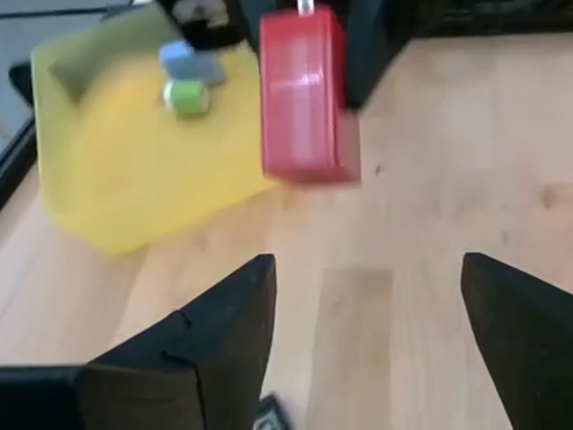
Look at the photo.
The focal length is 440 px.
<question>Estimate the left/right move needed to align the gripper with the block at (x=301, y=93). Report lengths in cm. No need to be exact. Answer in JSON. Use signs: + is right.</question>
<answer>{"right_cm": -2}</answer>
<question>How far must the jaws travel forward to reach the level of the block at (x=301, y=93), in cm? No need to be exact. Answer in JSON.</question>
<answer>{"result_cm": 5}</answer>
